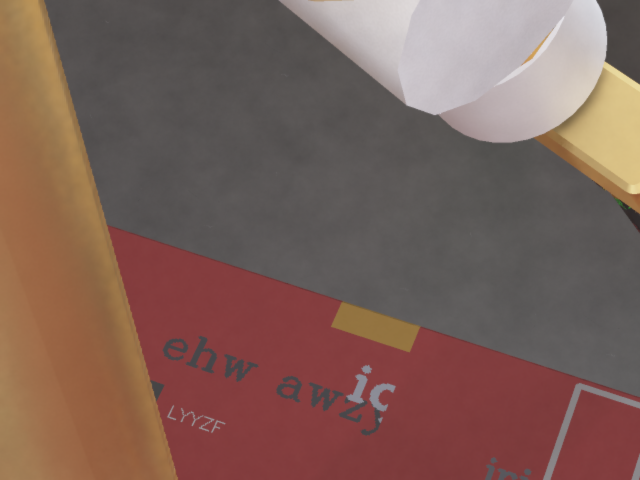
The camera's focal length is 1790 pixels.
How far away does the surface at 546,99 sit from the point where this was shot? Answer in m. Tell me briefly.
From the viewpoint of this photo, the surface at 546,99 is 0.602 meters away.
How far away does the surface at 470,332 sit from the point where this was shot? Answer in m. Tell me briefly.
From the viewpoint of this photo, the surface at 470,332 is 1.875 meters away.
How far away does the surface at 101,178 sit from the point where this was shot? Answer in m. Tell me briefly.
From the viewpoint of this photo, the surface at 101,178 is 1.987 meters away.
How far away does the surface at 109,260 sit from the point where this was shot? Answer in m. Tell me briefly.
From the viewpoint of this photo, the surface at 109,260 is 0.447 meters away.
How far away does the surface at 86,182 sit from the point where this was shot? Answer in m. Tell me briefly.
From the viewpoint of this photo, the surface at 86,182 is 0.416 meters away.
